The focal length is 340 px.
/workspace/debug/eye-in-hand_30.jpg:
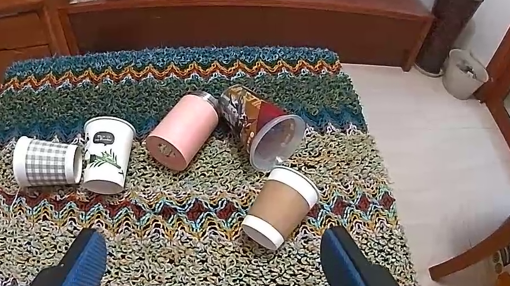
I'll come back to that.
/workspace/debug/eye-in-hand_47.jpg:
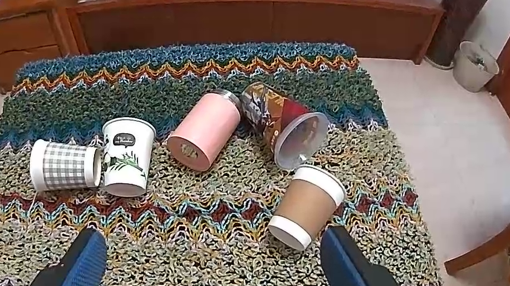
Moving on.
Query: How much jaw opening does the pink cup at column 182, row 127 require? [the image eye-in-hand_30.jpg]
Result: 6.4 cm
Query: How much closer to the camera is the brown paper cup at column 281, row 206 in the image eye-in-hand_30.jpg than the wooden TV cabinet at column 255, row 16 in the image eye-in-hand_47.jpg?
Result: 98.5 cm
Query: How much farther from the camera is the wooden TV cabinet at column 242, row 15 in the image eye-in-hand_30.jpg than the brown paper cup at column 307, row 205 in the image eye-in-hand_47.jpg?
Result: 99.6 cm
